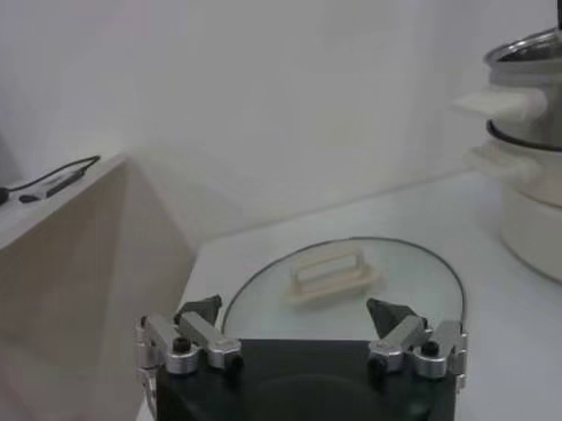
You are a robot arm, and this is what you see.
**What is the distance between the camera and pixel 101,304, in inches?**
30 inches, roughly.

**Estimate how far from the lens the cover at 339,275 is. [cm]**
43 centimetres, roughly.

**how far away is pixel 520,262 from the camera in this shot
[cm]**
Depth: 42 centimetres.

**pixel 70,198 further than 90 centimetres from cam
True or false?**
False

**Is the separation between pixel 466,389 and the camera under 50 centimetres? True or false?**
True

